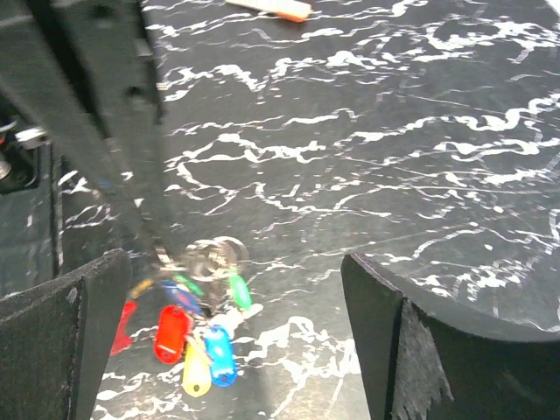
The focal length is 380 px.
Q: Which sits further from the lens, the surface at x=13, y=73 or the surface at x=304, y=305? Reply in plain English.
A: the surface at x=304, y=305
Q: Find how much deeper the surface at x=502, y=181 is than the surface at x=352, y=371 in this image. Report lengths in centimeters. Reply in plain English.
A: About 10.7 cm further away.
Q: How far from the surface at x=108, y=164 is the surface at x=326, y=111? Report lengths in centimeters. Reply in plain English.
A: It's about 33.9 cm.
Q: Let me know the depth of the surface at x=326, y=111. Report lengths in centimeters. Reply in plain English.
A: About 45.5 cm from the camera.
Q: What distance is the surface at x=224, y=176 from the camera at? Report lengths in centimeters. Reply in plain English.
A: Close to 40.0 cm.
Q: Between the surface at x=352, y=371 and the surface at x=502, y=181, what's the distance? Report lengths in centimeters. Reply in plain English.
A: Estimated: 27.1 cm.
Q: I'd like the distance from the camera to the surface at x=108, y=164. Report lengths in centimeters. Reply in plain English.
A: Its depth is about 15.6 cm.
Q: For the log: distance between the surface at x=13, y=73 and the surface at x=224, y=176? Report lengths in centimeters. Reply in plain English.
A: That's roughly 27.9 cm.
